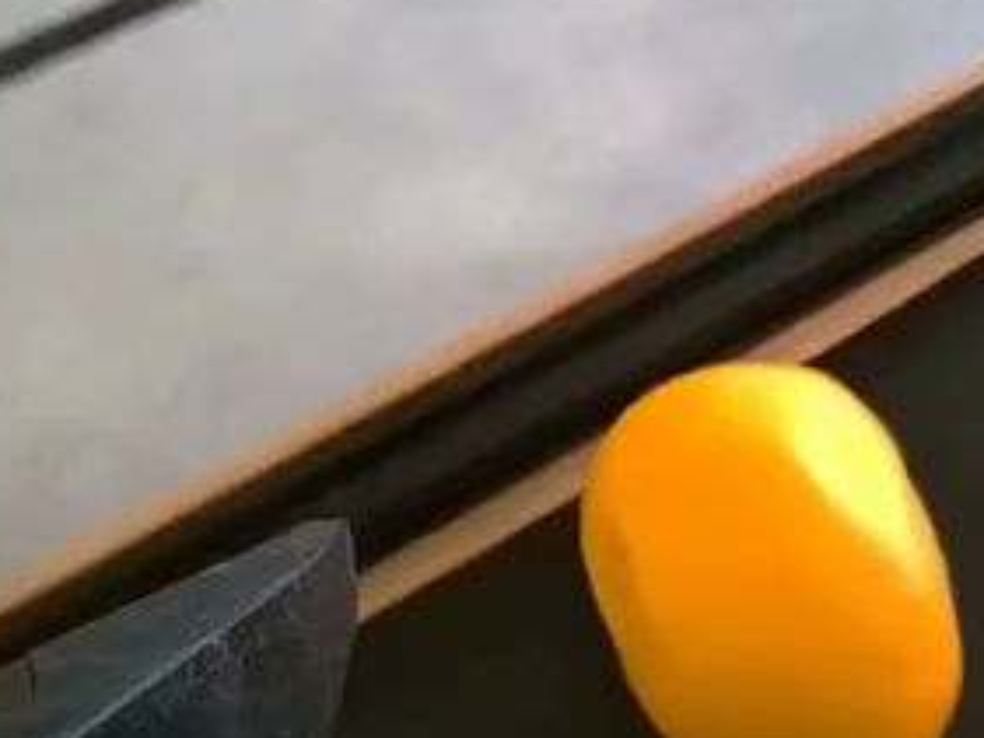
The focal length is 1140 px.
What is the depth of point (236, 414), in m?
1.172
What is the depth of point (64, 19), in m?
1.470
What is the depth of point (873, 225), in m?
0.236
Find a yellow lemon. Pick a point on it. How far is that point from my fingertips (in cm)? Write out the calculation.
Where the fingertips would meet: pixel (743, 590), depth ≈ 11.0 cm
Yellow lemon: pixel (761, 557), depth ≈ 16.6 cm
Forward = object depth - fingertip depth = 16.6 - 11.0 = 5.6 cm
Right of the fingertips ≈ 0.8 cm
Down from the fingertips ≈ 0.5 cm
Total distance = sqrt(forward^2 + right^2 + down^2) = sqrt(5.6^2 + 0.8^2 + 0.5^2) = 5.7 cm
